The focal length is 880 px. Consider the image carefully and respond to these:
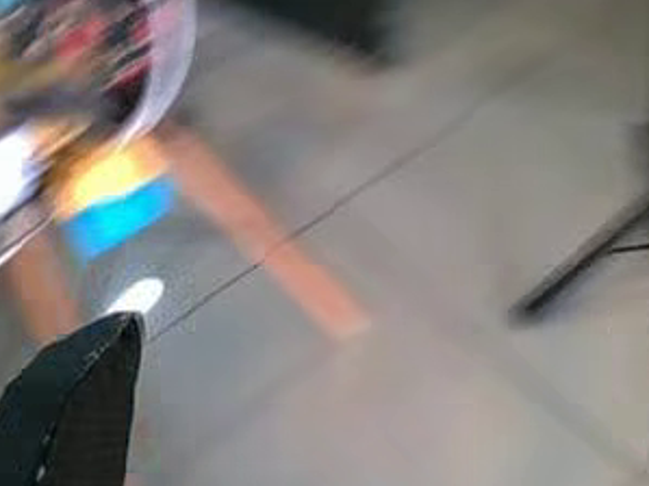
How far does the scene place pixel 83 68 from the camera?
0.743 m

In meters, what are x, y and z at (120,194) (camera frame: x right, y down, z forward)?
(-0.185, -0.045, 0.800)

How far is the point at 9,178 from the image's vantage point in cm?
77.6

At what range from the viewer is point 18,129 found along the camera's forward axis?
2.476 feet

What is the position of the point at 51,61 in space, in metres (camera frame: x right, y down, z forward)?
(-0.229, -0.152, 0.734)

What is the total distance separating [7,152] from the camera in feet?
2.528

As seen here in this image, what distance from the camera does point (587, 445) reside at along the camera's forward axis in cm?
96.8

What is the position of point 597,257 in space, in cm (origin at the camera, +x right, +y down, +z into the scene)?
(33.0, 1.7, 105.9)

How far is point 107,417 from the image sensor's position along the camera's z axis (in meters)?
0.097

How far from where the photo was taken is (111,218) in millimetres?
813

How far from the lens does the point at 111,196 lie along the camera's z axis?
0.797 m

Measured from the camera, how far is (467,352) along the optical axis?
1088 mm
